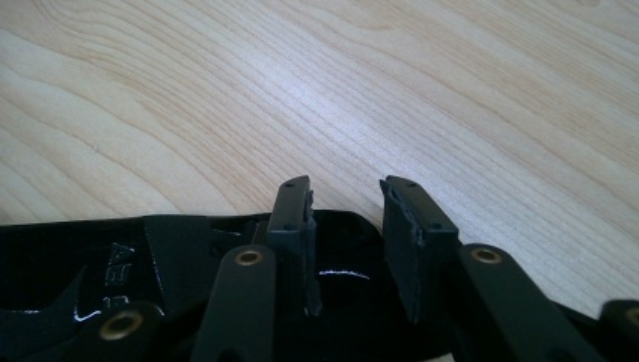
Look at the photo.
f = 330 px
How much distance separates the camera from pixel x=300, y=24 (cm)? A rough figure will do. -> about 15 centimeters
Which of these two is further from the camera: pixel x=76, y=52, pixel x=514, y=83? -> pixel x=76, y=52
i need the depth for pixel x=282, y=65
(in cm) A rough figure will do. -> about 14 centimeters
